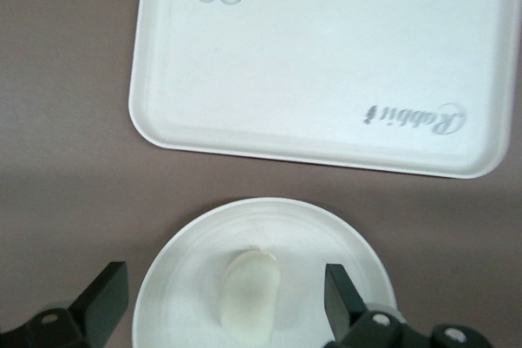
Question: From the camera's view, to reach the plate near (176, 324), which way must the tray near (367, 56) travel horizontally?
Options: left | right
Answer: left

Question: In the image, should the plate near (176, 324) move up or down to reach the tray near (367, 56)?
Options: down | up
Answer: up

